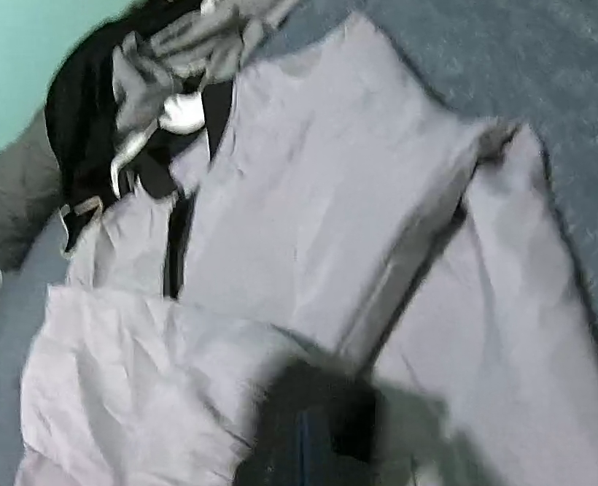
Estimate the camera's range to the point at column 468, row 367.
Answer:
14.7cm.
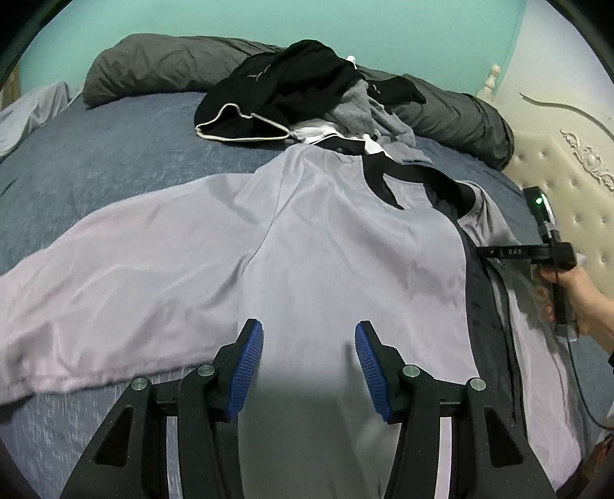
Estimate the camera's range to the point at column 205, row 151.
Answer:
30.0cm.
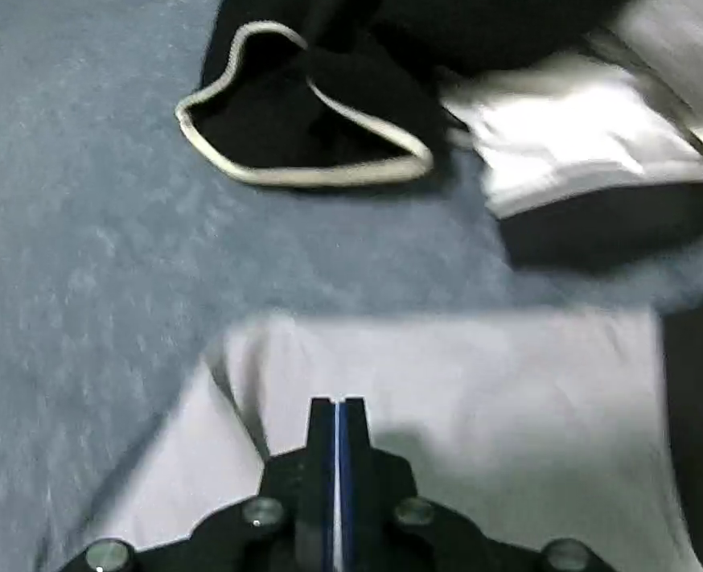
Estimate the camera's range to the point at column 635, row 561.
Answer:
12.9cm.
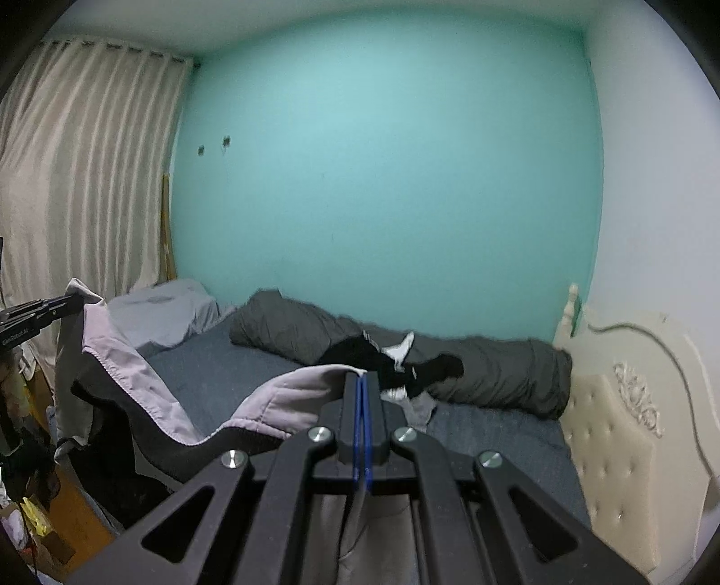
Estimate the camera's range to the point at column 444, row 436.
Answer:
94.4cm.
